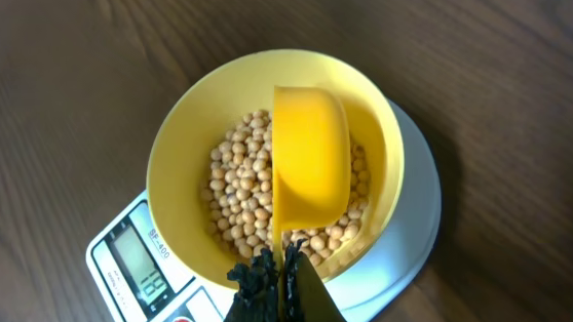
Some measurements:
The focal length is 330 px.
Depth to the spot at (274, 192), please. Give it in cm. Approximately 11.4 centimetres
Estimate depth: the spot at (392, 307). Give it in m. Approximately 0.195 metres
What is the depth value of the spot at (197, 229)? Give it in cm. Approximately 17.3 centimetres
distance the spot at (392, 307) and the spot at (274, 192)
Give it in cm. Approximately 12.8 centimetres
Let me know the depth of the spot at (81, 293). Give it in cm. Approximately 22.9 centimetres
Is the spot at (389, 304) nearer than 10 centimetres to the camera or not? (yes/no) No
